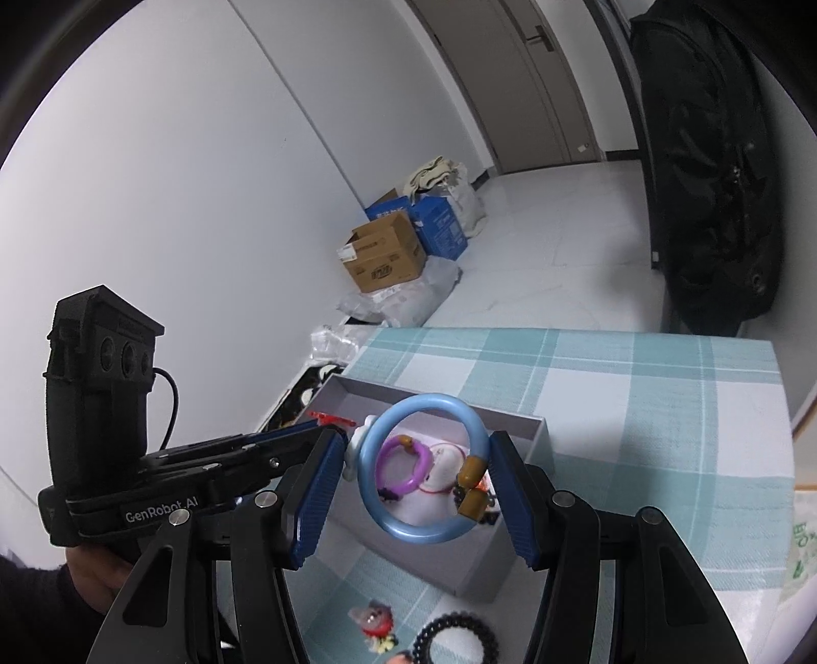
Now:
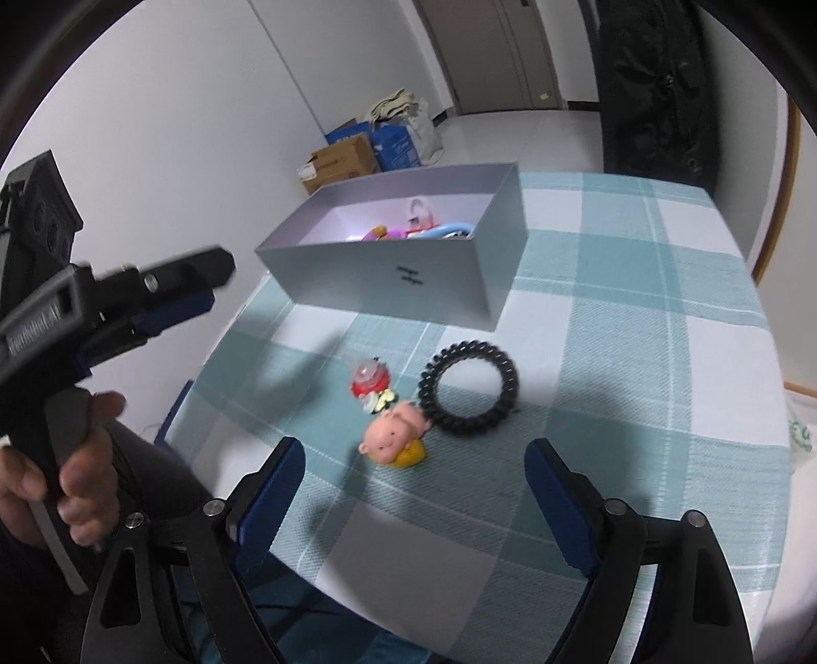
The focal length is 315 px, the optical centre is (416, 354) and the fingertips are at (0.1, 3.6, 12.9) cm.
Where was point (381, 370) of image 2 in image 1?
[383, 621]
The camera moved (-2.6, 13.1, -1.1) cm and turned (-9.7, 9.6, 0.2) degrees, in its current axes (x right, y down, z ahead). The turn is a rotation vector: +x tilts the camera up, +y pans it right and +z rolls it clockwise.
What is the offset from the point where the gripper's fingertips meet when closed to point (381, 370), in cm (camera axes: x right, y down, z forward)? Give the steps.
In image 1: (383, 621)
Lens distortion: too large to triangulate
Depth ~ 17.4 cm
Right of the camera = (x - centre x) * depth / focal length = (381 - 416) * 17.4 / 315 = -1.9 cm
Down from the camera = (y - centre y) * depth / focal length = (370 - 354) * 17.4 / 315 = 0.9 cm
From the fingertips = (right, down, depth) - fingertips = (-1.9, 0.9, 17.4) - (0.1, 3.6, 12.9) = (-2.0, -2.7, 4.5) cm
Between the fingers? no
